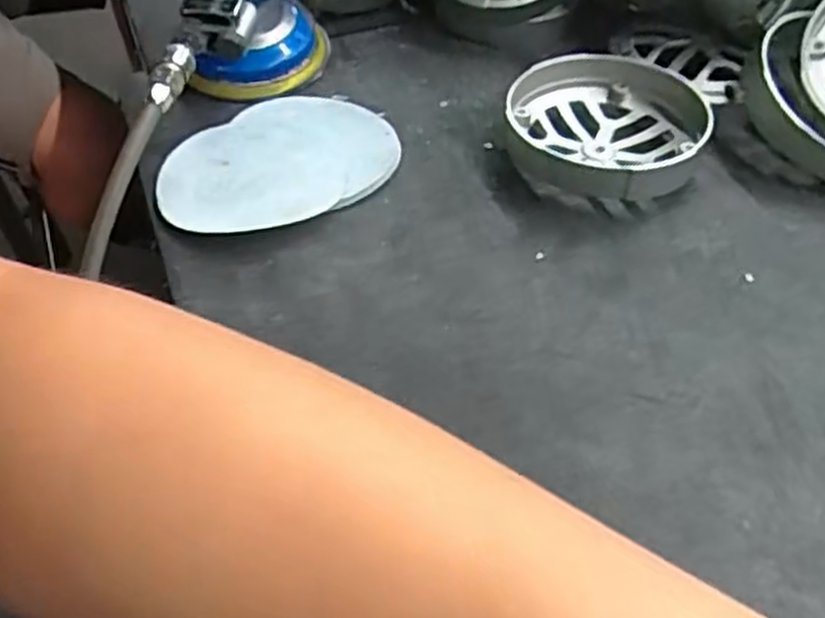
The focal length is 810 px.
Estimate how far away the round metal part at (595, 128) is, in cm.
51.5
